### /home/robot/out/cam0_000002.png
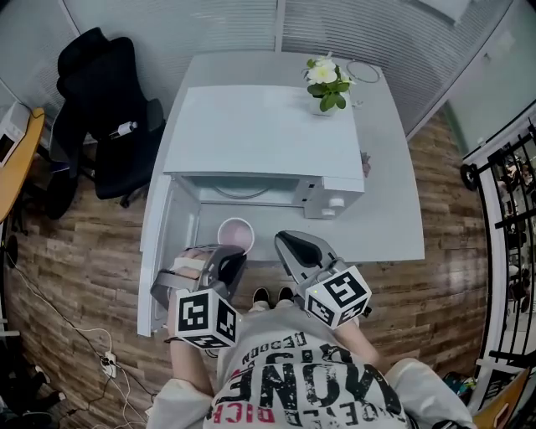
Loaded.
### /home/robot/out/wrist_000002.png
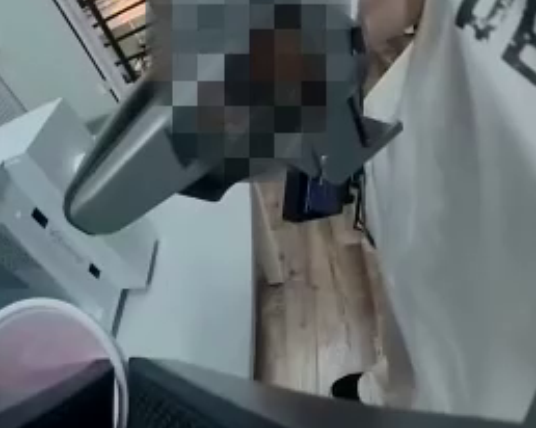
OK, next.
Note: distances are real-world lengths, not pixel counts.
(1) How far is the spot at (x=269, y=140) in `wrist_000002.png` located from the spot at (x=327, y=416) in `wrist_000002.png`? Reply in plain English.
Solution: I'd say 3.9 in.
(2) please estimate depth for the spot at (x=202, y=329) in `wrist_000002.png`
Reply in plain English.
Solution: Roughly 13.7 in.
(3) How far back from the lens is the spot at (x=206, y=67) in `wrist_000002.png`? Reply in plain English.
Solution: I'd estimate 4.0 in.
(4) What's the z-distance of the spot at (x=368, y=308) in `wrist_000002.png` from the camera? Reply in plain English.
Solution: Close to 43.9 in.
